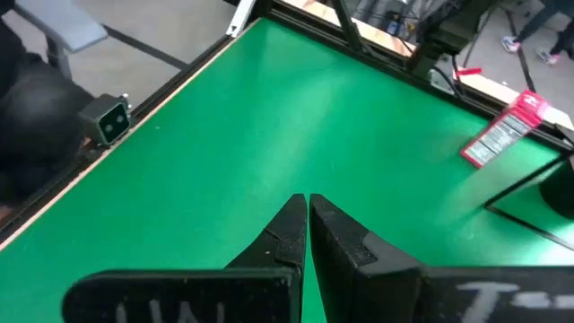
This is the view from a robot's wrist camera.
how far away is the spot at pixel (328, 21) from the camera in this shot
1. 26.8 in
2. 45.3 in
1
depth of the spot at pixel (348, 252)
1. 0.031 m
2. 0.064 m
2
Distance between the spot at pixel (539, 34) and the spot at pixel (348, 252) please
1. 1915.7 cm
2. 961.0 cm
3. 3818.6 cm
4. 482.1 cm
4
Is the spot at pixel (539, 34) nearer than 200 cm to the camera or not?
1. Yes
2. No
2
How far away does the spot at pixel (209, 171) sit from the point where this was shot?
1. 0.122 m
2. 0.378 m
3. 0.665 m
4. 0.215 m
2
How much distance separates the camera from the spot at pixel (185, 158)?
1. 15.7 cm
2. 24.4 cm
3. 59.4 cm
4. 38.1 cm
4
